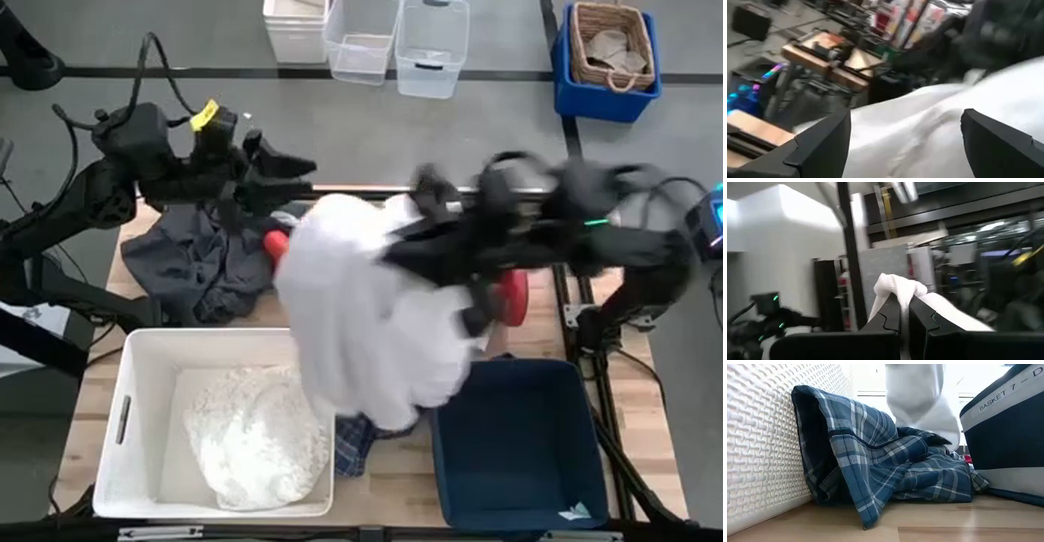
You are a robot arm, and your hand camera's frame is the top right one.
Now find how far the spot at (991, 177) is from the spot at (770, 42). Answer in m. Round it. Somewhere around 4.20 metres.
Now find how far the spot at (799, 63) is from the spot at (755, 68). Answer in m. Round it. Somewhere around 0.46 metres.
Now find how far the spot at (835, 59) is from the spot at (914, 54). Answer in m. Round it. Somewhere around 1.37 metres.
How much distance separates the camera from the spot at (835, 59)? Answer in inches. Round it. Around 69 inches.
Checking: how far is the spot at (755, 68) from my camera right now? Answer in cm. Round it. Depth: 188 centimetres.
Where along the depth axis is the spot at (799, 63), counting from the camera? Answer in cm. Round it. 169 centimetres from the camera.
